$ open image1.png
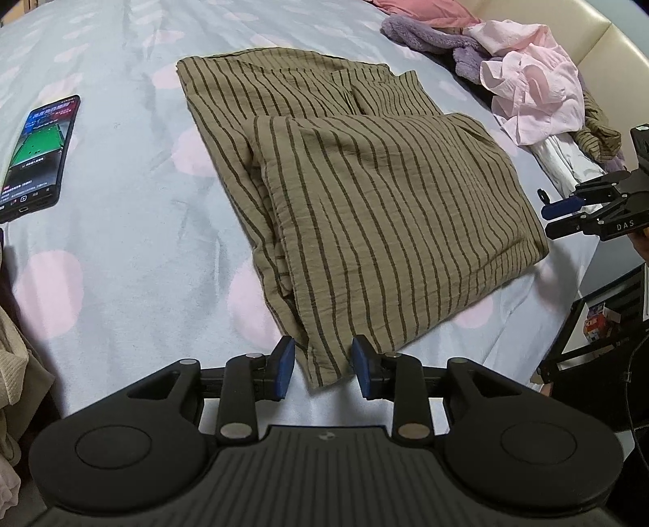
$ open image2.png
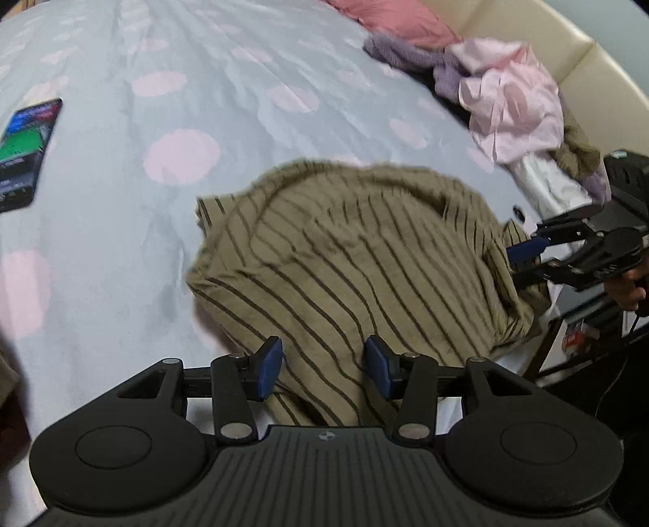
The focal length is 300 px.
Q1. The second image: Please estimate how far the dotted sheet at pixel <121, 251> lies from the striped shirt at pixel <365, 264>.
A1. Approximately 16.6 cm.

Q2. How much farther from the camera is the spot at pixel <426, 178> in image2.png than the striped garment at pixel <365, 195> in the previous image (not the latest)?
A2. 5.0 cm.

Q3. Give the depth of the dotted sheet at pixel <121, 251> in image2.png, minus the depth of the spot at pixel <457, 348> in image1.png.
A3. -4.7 cm.

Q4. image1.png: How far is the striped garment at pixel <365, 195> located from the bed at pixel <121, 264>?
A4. Approximately 17.9 cm.

